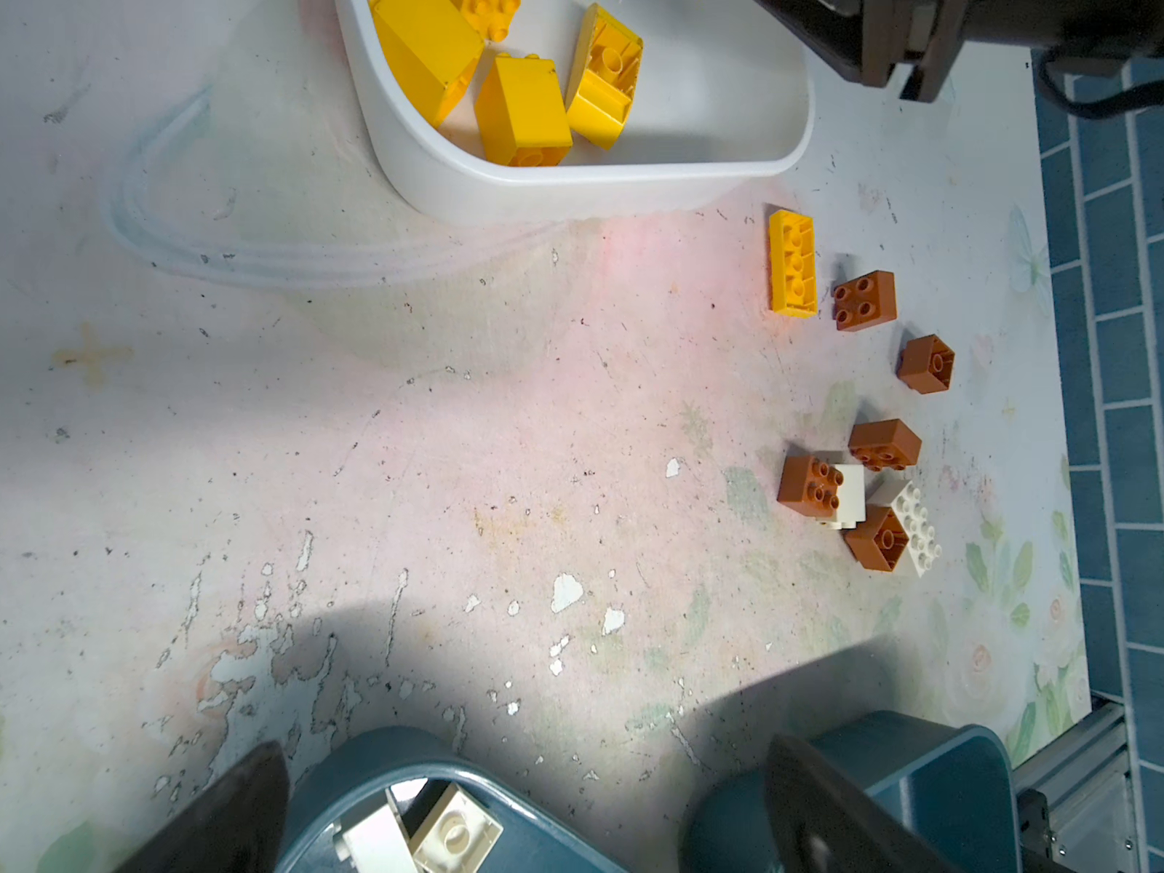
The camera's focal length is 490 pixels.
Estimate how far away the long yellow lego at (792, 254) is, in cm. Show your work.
Physical span ≈ 7.0 cm
Edges: (791, 211), (794, 317)
Apparent span = √((794 − 791)² + (317 − 211)²) = 106 px
Depth = focal length × physical span / apparent span = 490 × 7.0 / 106 = 32.4 cm
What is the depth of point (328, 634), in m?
0.222
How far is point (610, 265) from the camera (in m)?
0.290
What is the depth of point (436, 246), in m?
0.247
